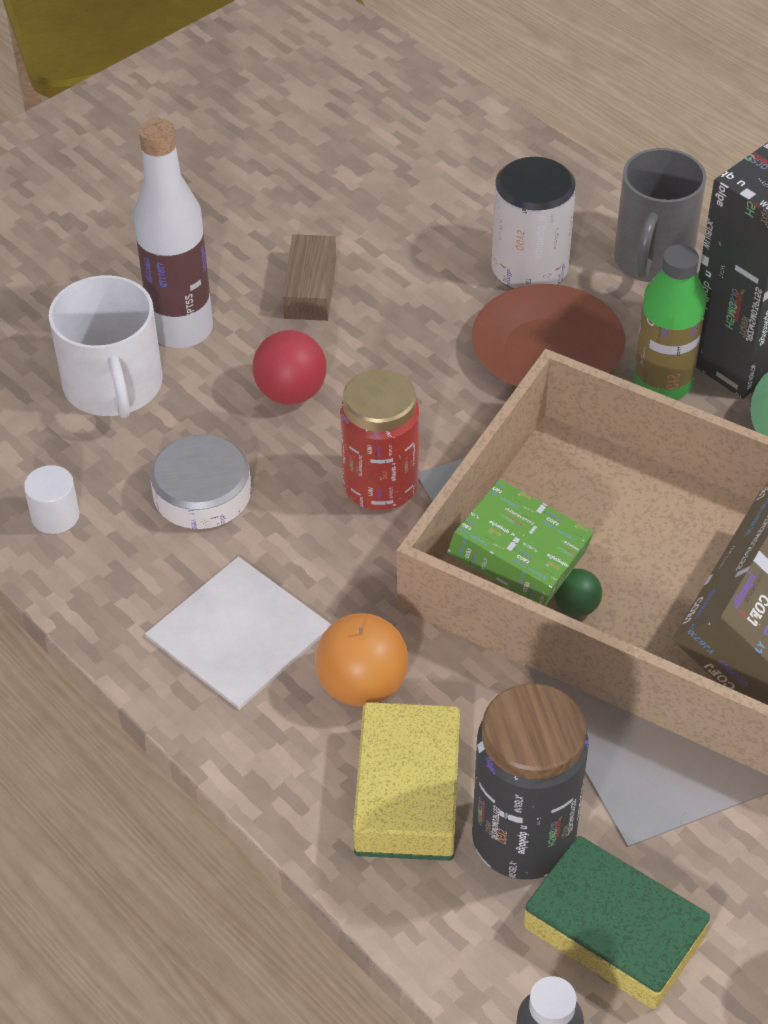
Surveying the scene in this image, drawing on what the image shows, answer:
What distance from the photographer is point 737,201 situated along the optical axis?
1.584 m

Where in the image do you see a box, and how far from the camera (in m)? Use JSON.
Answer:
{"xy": [520, 542], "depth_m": 1.521}

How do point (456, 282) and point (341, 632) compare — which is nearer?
point (341, 632)

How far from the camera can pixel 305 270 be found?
5.893 ft

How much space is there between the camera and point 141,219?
1.668m

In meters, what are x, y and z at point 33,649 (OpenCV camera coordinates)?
(-0.435, 0.171, 2.369)

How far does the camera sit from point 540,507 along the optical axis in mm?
1554

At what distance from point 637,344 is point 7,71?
1741 mm

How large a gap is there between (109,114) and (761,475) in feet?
2.663

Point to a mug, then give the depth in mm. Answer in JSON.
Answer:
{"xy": [657, 217], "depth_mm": 1757}

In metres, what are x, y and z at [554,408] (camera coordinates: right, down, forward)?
(0.152, -0.092, 1.696)

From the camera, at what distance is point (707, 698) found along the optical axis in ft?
4.718

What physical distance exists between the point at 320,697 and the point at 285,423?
299mm

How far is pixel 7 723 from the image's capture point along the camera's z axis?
7.542ft

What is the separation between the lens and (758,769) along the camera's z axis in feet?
4.813

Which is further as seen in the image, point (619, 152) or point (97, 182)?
point (619, 152)

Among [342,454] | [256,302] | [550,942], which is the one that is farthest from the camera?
[256,302]

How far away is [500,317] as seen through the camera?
1777 mm

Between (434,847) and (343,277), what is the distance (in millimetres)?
639
